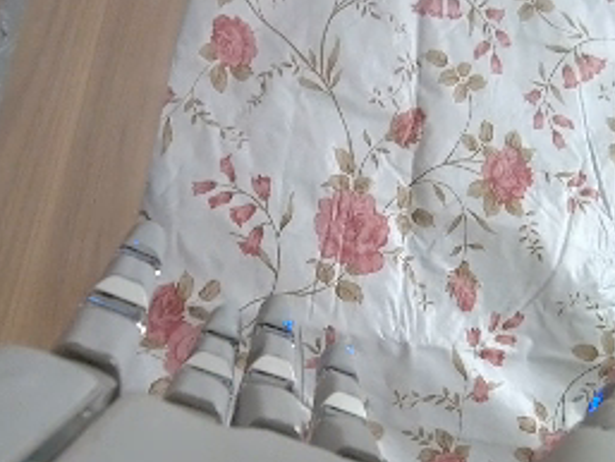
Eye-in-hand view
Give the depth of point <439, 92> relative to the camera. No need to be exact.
around 58 cm

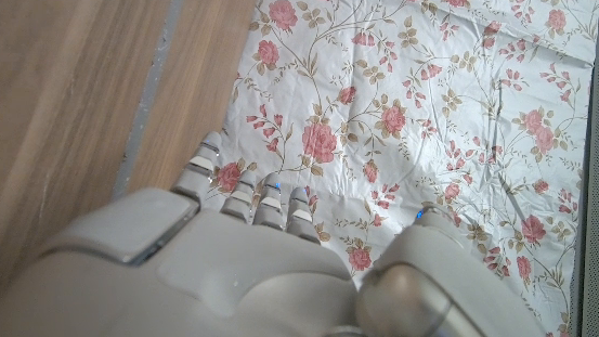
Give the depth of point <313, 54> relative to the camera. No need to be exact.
around 54 cm

